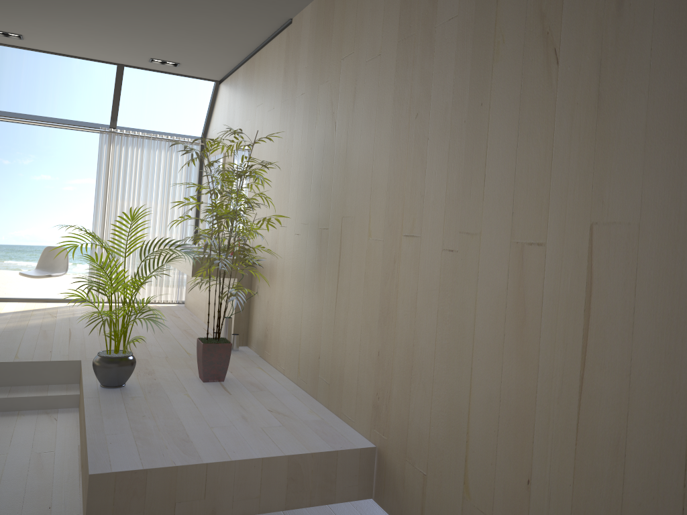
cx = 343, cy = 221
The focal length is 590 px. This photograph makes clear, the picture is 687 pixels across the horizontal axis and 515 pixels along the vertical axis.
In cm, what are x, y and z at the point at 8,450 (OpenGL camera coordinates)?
(-185, -127, -329)

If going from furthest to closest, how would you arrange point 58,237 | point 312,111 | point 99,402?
point 58,237 → point 312,111 → point 99,402

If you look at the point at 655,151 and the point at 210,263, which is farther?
the point at 210,263

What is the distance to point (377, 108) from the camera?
130 inches

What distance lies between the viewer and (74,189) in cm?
1638

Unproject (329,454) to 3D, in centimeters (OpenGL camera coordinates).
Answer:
(-7, -115, -292)

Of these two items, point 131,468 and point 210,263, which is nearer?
point 131,468

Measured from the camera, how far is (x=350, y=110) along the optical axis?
3623mm

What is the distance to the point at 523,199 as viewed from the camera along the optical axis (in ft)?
7.14

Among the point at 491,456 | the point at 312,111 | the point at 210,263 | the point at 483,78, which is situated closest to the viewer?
the point at 491,456

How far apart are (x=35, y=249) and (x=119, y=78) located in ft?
36.7

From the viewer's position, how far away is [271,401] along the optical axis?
145 inches

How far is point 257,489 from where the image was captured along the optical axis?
2767 mm

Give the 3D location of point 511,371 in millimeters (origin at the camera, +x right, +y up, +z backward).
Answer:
(614, -548, -2169)

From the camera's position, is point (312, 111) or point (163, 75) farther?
point (163, 75)

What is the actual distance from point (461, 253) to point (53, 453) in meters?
2.53

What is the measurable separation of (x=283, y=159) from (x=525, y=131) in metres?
2.78

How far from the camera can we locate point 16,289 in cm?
1584

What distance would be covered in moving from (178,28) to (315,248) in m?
2.59

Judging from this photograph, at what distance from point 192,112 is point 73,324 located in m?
12.4

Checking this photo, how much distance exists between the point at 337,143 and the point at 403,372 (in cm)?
156

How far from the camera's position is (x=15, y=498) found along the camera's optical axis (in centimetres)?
276

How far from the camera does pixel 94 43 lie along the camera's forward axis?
19.3 feet
